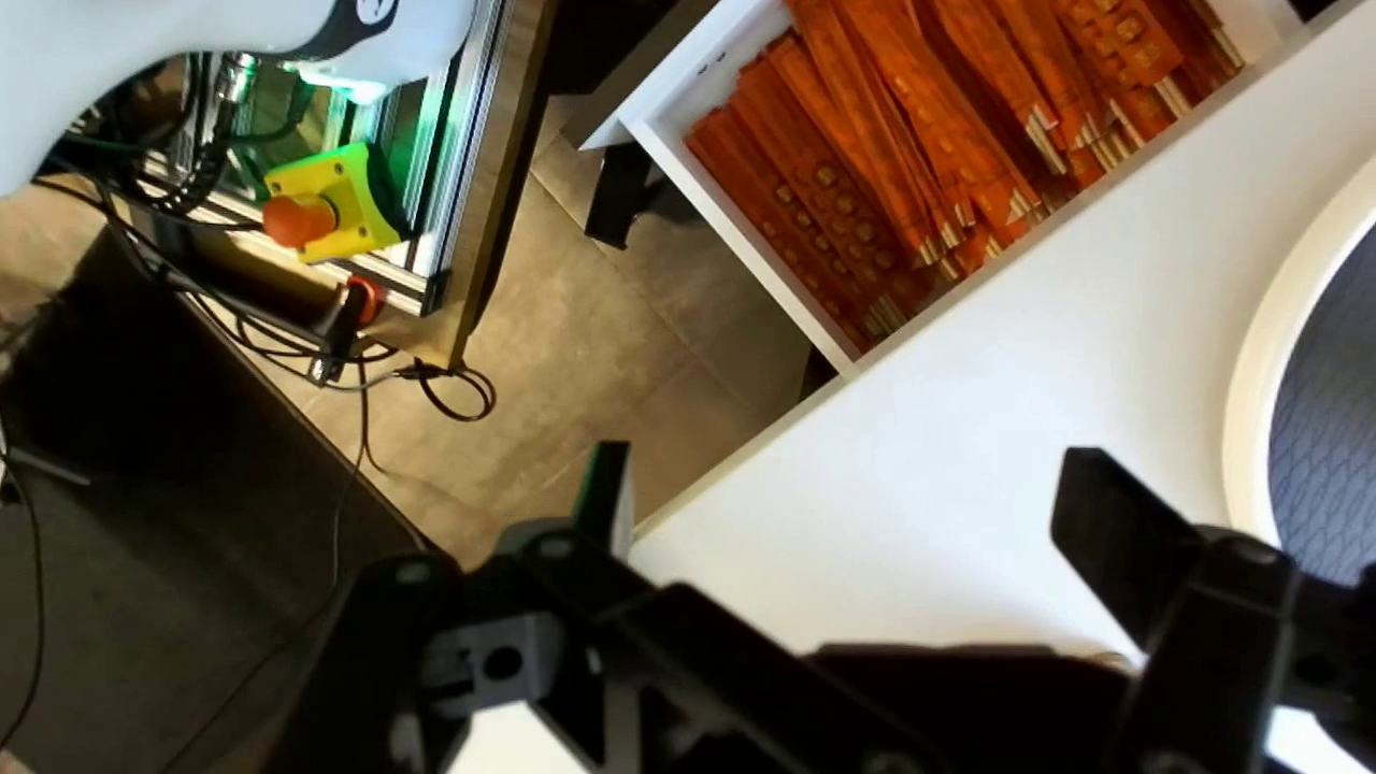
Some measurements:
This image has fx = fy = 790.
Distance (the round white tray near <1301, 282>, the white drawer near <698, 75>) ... 40.2 cm
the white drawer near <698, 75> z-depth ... 58.4 cm
